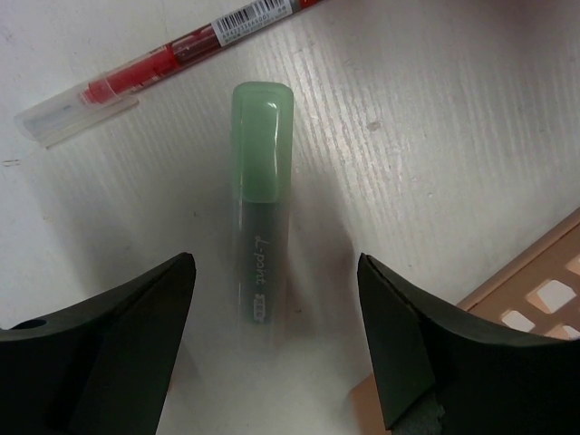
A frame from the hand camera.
> How far is the surface at column 546, row 230 from where the picture was taken?
16.4 centimetres
> How far is the surface at column 355, row 217 from where the picture was taken?
15.8 centimetres
> How far is the surface at column 446, row 305 from where the picture was taken?
9.3 centimetres
